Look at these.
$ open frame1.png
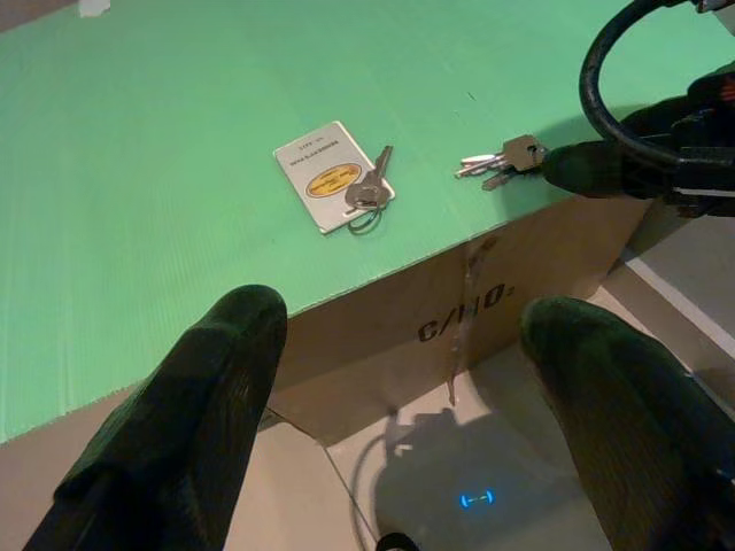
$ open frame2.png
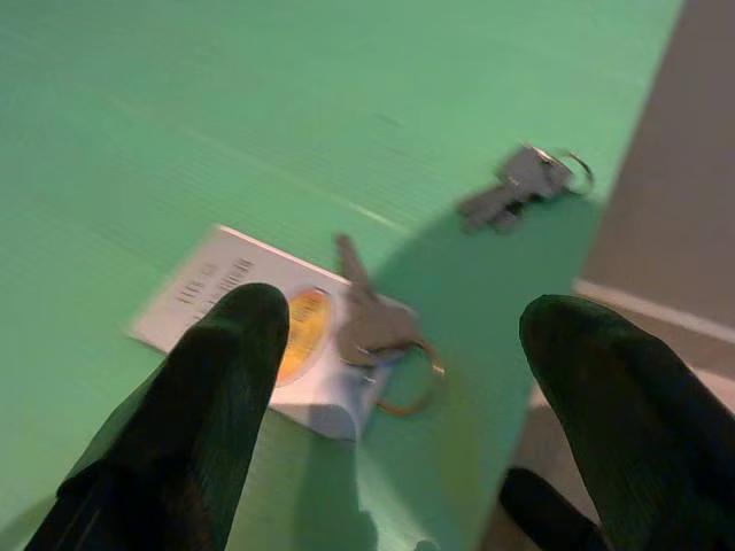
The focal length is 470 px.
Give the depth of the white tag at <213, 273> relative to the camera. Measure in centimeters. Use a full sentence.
In camera coordinates, the white tag at <213, 273> has a depth of 15.4 cm.

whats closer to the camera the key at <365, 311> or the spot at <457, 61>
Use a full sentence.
In the depth comparison of the key at <365, 311> and the spot at <457, 61>, the closer one is the key at <365, 311>.

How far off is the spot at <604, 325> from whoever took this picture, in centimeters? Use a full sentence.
The camera sees the spot at <604, 325> at a depth of 8.0 cm.

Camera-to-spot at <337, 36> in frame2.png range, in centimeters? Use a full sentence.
Seen from the camera, the spot at <337, 36> in frame2.png lies at a depth of 23.2 cm.

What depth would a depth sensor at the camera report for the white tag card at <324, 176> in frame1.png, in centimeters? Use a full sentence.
The camera sees the white tag card at <324, 176> in frame1.png at a depth of 27.2 cm.

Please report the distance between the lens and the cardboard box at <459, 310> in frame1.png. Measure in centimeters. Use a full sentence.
The cardboard box at <459, 310> in frame1.png appears at a camera distance of 43.5 cm.

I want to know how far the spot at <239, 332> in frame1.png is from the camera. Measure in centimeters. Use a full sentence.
Relative to the camera, the spot at <239, 332> in frame1.png sits at a depth of 7.8 cm.

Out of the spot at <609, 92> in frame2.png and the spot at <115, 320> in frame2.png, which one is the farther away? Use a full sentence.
For the spot at <609, 92> in frame2.png versus the spot at <115, 320> in frame2.png, the deeper object is the spot at <609, 92> in frame2.png.

